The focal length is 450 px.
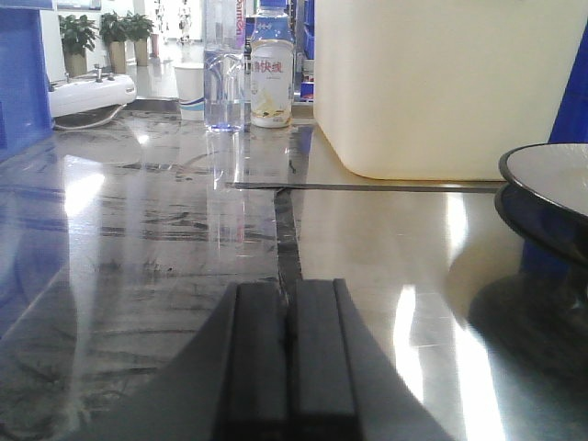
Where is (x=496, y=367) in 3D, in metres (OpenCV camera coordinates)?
(0.104, 0.082, 0.225)

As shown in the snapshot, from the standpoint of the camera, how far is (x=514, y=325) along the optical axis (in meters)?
0.257

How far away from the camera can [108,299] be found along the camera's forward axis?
0.868 ft

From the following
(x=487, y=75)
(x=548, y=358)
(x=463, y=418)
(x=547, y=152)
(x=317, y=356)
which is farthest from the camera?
(x=487, y=75)

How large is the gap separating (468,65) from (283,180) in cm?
20.9

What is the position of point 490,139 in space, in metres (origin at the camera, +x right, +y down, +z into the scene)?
(0.209, -0.065, 0.462)

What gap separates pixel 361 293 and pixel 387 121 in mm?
225

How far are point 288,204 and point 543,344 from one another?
0.751 feet

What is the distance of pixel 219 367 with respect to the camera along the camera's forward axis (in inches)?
3.04

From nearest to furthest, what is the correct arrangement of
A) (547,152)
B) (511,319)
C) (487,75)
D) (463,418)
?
(463,418) < (511,319) < (547,152) < (487,75)

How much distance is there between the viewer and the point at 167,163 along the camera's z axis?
1.680 ft

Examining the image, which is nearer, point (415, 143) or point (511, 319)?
point (511, 319)

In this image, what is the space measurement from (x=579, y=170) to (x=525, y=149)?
0.133 feet

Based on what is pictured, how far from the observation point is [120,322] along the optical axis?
245 millimetres

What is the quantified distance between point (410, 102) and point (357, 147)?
69mm

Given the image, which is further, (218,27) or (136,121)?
(136,121)

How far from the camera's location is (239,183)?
45.8cm

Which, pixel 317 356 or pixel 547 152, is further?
pixel 547 152

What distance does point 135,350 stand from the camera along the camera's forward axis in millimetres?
225

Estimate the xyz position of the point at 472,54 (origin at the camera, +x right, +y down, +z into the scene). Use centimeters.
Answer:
(17.4, -13.8, 42.2)

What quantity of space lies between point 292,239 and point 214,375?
0.275 m

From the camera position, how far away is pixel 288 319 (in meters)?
0.094

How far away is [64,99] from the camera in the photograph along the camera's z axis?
0.609 m
